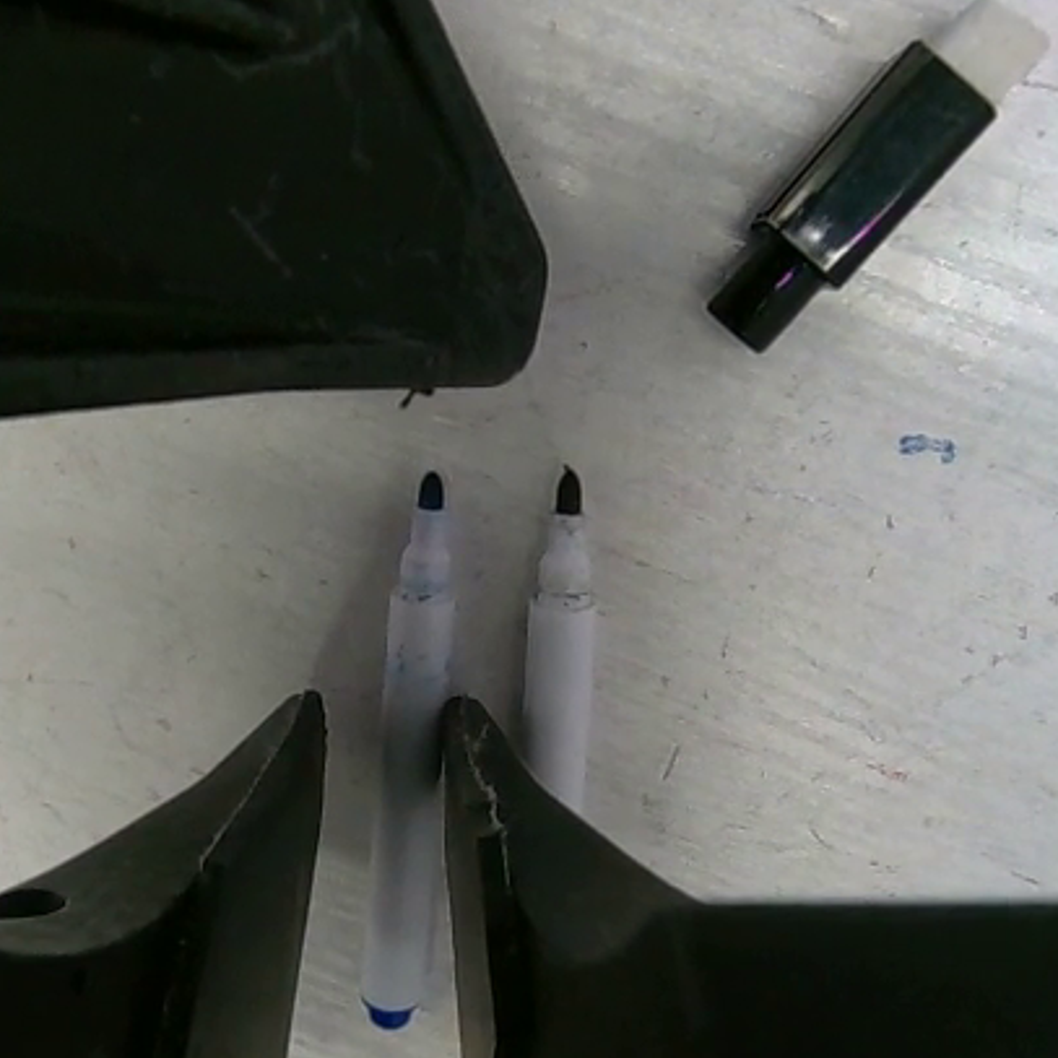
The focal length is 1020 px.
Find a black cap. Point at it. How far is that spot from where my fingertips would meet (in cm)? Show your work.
Where the fingertips would meet: pixel (381, 724), depth ≈ 14.9 cm
Black cap: pixel (872, 162), depth ≈ 10.8 cm
Ahead = object depth − fingertip depth = 10.8 − 14.9 = -4.1 cm
Right of the fingertips ≈ 5.4 cm
Down from the fingertips ≈ -6.4 cm
Distance = √(ahead² + right² + down²) = √((-4.1)² + 5.4² + (-6.4)²) = 9.3 cm
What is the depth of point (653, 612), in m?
0.140
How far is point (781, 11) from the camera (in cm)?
11.6
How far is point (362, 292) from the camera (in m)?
0.078
